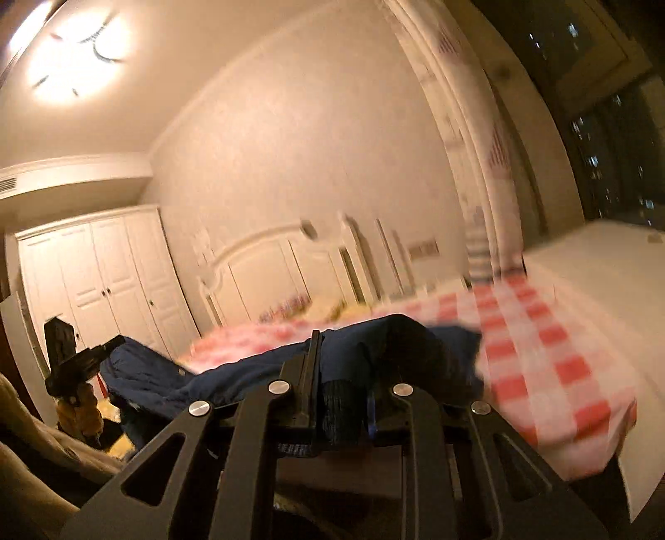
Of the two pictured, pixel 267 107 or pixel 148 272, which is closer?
pixel 267 107

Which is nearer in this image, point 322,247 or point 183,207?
point 322,247

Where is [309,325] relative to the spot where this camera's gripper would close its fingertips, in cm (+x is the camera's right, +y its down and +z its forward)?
(-9.8, 15.5, 82.8)

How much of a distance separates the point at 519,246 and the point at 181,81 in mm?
2583

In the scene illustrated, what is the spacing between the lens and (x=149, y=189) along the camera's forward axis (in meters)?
2.138

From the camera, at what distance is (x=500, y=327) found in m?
0.448

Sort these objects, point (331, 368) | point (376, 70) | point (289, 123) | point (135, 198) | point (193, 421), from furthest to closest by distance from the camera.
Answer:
point (135, 198), point (289, 123), point (376, 70), point (331, 368), point (193, 421)

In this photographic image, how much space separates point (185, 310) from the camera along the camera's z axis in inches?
85.68

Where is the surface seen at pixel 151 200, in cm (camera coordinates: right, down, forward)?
(-197.7, -81.5, 216.0)

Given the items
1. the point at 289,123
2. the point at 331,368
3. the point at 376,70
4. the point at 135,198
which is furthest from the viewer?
the point at 135,198

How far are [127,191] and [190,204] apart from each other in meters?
1.054

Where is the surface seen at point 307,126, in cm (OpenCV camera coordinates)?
(-16.7, -92.8, 140.3)

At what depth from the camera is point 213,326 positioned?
7.058 ft

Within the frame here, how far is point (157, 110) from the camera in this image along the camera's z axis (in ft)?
5.209

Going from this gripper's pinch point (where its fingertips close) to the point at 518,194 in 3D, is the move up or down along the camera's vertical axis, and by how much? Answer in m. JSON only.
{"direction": "up", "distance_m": 0.332}

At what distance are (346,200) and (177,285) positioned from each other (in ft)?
6.049

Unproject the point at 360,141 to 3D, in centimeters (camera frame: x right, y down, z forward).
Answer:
(15.2, -76.9, 131.8)

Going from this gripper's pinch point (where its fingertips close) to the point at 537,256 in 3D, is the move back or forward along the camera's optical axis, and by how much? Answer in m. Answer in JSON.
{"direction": "forward", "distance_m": 0.412}

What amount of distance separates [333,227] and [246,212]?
67.6 cm

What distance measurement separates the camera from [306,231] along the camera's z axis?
1.589 metres

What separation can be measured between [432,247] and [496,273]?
676mm

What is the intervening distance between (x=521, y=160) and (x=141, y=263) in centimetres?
275.0

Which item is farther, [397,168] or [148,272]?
[148,272]

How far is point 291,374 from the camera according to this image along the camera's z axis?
0.276 feet

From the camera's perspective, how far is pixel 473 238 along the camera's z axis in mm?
989

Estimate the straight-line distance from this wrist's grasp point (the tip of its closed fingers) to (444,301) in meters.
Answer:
0.681

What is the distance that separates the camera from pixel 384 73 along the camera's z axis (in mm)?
1142
